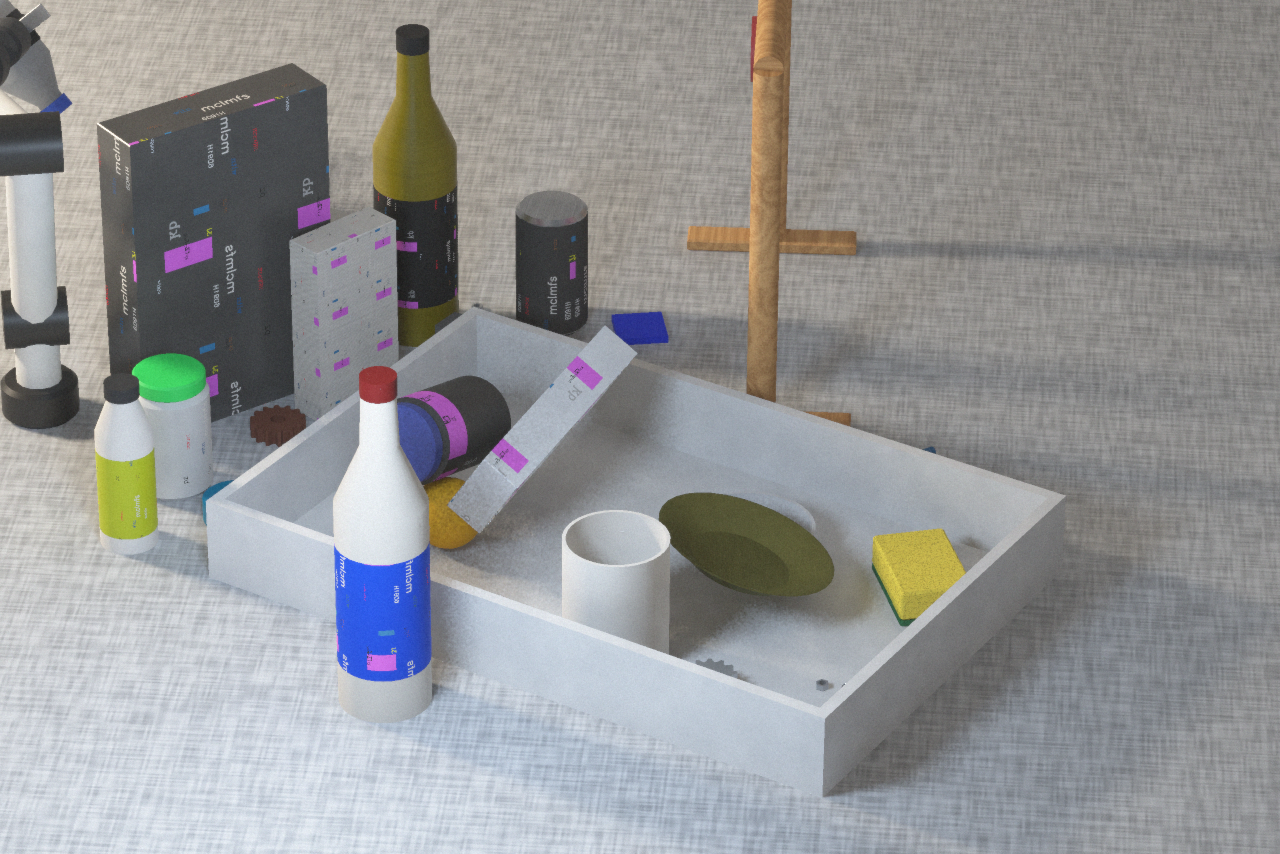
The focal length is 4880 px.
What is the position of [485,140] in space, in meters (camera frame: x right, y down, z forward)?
(-0.153, -0.283, 4.822)

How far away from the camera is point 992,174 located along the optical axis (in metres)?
4.767

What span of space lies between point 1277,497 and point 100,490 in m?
1.017

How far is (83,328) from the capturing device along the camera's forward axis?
4.489m

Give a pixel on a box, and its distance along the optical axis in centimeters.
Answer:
(213, 229), 425.1 centimeters

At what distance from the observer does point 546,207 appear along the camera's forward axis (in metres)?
4.440

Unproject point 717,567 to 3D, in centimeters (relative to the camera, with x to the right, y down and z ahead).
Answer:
(6.4, 11.6, 403.4)

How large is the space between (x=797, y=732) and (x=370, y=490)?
38.5cm

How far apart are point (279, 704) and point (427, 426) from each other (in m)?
0.282

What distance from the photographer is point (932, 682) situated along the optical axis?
3.970 m

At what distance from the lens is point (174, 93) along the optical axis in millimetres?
4906

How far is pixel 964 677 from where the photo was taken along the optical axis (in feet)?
13.114

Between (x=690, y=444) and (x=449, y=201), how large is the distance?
1.080 feet

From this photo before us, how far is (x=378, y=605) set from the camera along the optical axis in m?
3.876

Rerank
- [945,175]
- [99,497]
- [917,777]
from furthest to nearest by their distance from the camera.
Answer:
[945,175]
[99,497]
[917,777]

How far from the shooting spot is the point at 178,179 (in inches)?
165.51

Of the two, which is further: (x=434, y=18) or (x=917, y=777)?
(x=434, y=18)

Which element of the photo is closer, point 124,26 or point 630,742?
point 630,742
